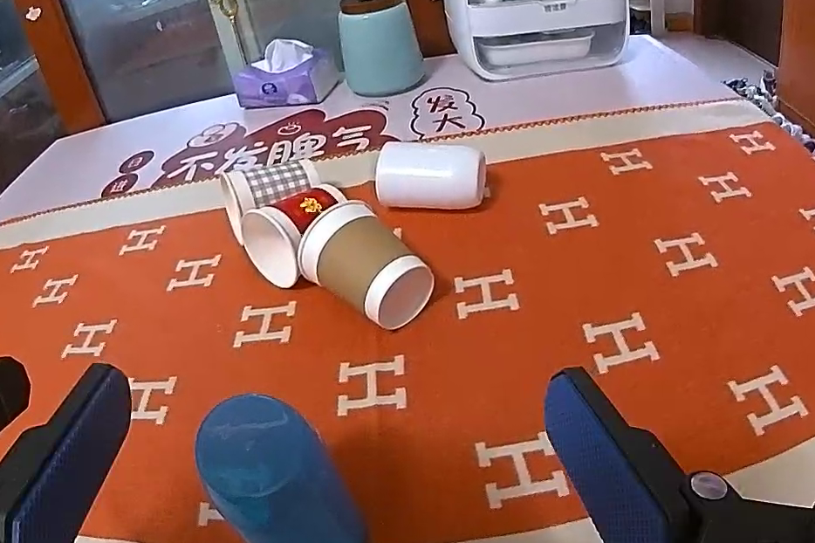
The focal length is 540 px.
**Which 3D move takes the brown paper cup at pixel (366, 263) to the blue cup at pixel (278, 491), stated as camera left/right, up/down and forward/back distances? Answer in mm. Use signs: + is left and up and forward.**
[44, -83, -179]

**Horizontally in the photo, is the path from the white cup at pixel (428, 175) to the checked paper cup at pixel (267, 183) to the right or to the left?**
left

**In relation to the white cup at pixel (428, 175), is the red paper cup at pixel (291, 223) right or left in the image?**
left

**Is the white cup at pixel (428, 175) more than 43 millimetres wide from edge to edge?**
Yes.

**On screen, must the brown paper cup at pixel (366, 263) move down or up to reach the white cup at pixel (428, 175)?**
up

